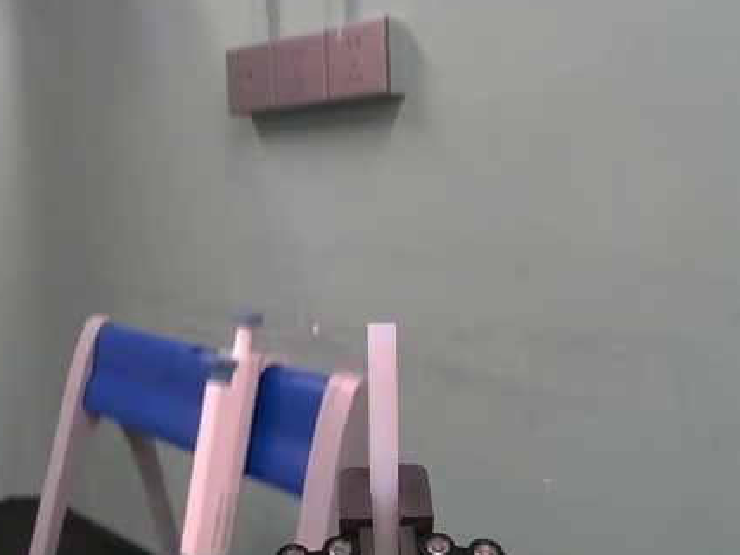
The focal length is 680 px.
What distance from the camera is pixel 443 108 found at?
0.757 metres

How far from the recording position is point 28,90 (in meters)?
1.272

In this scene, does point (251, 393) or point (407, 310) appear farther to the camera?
point (407, 310)

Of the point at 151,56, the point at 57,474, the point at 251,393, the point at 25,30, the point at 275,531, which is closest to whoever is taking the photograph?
the point at 251,393

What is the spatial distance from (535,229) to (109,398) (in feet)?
1.450

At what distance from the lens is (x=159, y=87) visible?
3.410 feet

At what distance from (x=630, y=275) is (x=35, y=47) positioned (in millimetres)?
1147

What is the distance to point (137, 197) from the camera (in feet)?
3.612

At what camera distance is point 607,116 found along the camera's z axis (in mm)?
656

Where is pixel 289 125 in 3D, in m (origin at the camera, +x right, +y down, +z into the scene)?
(-0.107, -0.202, 0.892)

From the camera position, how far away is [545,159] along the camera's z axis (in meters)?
0.698

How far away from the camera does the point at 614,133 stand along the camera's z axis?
655 mm

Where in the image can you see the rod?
(382, 421)

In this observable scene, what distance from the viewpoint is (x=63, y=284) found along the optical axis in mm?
1262

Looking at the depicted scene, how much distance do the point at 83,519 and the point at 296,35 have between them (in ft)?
2.110

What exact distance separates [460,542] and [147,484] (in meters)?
0.381

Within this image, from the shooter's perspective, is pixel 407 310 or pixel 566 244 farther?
pixel 407 310

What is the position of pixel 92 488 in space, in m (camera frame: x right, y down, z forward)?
(-0.521, 0.395, 1.273)
